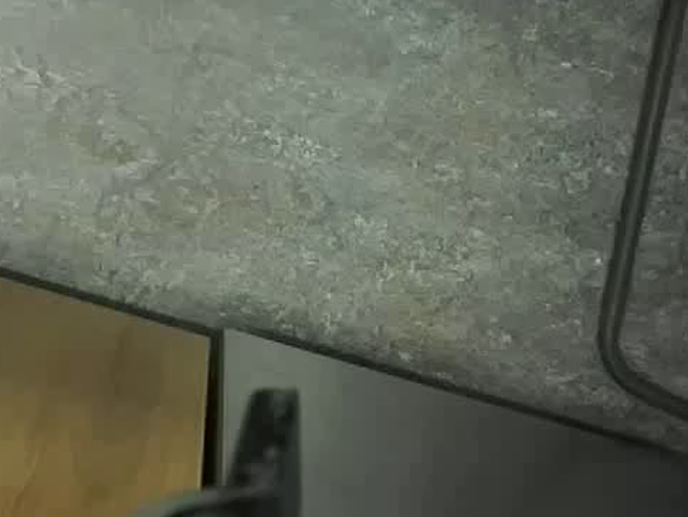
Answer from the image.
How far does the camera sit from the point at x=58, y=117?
Maybe 119.9 centimetres.
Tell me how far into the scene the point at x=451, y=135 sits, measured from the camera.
125.2 centimetres, roughly.
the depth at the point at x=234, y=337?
Roughly 114.1 centimetres from the viewpoint.
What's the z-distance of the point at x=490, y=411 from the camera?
Estimated at 119.6 centimetres.
